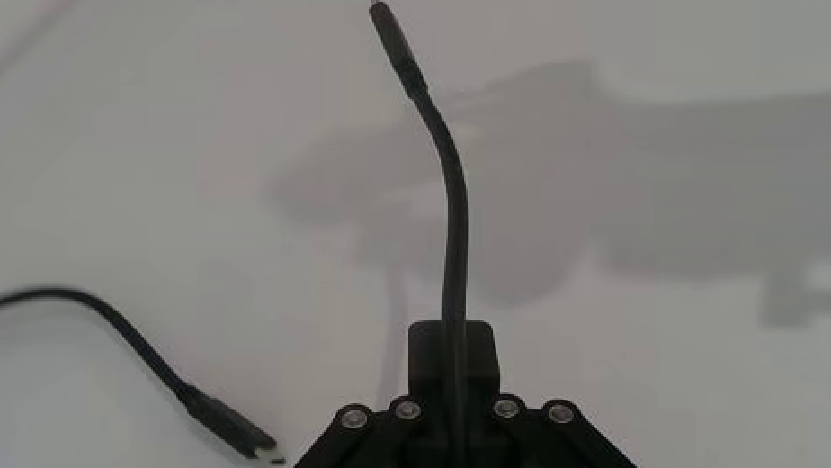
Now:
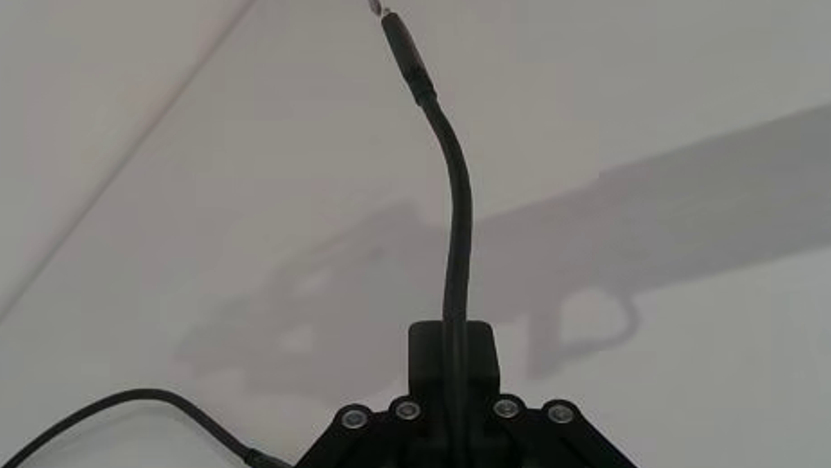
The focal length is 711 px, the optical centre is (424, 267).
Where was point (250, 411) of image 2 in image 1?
[188, 338]
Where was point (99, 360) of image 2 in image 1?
[19, 237]
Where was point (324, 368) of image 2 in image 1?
[282, 301]
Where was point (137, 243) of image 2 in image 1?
[82, 96]
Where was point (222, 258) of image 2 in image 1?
[179, 134]
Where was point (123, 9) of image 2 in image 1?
out of view
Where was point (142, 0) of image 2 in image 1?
out of view
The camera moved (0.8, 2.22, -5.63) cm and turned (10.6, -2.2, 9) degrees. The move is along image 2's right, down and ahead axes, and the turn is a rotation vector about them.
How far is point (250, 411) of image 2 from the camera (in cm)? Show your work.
Match in image 1: (188, 338)
Lens distortion: small
Without the rotation = (188, 338) rotated by (-10.6, 2.2, -9) degrees = (234, 508)
Shift in y = 508 - 411 = 97 px
Pixels from centre = 508 - 267 = 241 px
Depth = (focal length * move down - pixels from centre * move ahead) / shift = (711 * 2.22 - 241 * (-5.63)) / 97 = (1578.42 - (-1356.83)) / 97 = 2935.25 / 97 = 30.3 cm
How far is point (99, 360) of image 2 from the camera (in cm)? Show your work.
Match in image 1: (19, 237)
Lens distortion: small
Without the rotation = (19, 237) rotated by (-10.6, 2.2, -9) degrees = (58, 430)
Shift in y = 430 - 360 = 70 px
Pixels from centre = 430 - 267 = 163 px
Depth = (focal length * move down - pixels from centre * move ahead) / shift = (711 * 2.22 - 163 * (-5.63)) / 70 = (1578.42 - (-917.69)) / 70 = 2496.11 / 70 = 35.7 cm
